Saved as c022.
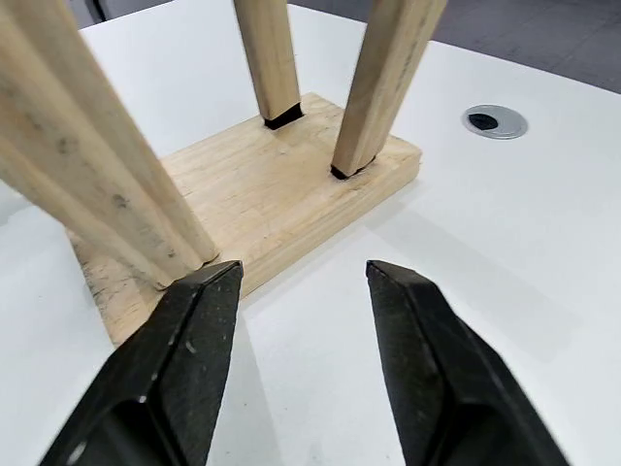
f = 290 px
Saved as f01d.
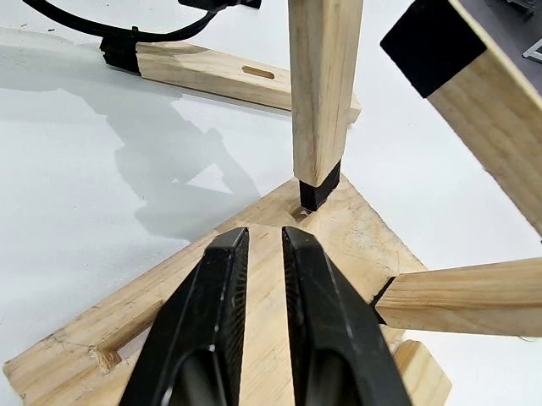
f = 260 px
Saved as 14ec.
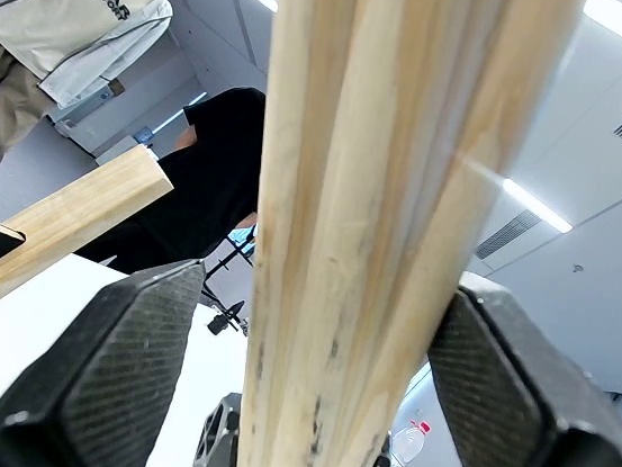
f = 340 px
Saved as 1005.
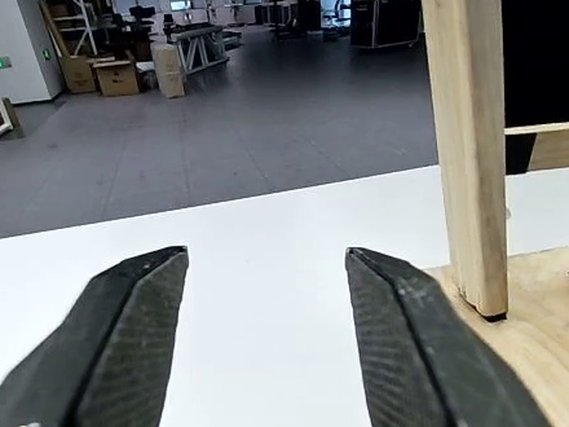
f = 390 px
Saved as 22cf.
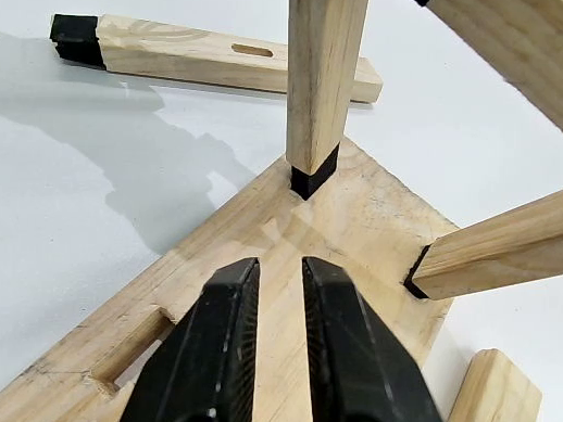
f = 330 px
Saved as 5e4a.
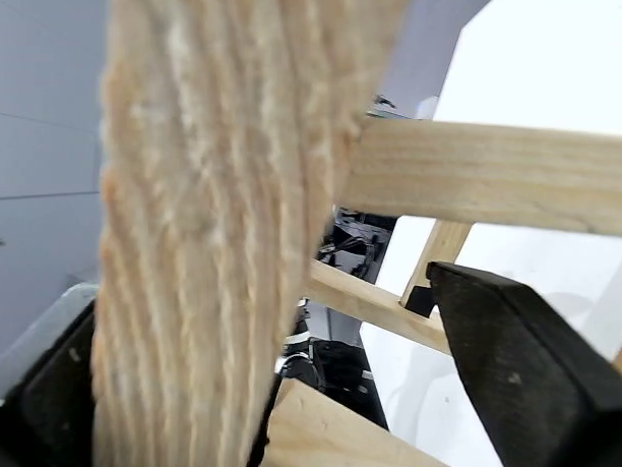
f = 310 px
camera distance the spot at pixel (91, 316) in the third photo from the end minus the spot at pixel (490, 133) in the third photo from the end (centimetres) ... -15.3
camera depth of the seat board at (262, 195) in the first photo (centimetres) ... 19.7
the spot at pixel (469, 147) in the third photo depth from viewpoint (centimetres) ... 6.4
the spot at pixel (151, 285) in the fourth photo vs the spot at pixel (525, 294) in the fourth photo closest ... spot at pixel (151, 285) in the fourth photo
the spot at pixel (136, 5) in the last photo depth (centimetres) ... 6.4
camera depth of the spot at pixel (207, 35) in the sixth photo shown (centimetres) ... 7.8
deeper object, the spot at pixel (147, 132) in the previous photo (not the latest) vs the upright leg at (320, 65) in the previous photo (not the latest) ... spot at pixel (147, 132) in the previous photo (not the latest)
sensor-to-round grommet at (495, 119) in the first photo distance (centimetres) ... 26.6
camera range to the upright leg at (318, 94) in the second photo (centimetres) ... 11.2
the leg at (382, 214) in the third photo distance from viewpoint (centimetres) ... 7.7
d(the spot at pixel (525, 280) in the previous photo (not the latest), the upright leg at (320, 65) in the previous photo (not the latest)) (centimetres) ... 12.4
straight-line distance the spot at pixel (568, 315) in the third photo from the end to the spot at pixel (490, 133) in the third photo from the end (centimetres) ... 16.4
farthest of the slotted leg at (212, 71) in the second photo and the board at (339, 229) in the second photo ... slotted leg
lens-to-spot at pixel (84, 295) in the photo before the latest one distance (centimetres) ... 16.3
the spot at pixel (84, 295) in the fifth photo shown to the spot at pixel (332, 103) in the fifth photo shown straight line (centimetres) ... 15.2
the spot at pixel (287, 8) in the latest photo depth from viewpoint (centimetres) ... 6.7
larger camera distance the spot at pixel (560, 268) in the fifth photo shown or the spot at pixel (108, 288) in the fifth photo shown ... spot at pixel (108, 288) in the fifth photo shown
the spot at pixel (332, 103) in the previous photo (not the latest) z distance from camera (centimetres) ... 15.5
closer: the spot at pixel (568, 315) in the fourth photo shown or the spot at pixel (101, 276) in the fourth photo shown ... spot at pixel (101, 276) in the fourth photo shown
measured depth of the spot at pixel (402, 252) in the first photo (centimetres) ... 18.9
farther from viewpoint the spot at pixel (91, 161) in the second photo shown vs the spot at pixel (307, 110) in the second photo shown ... spot at pixel (91, 161) in the second photo shown
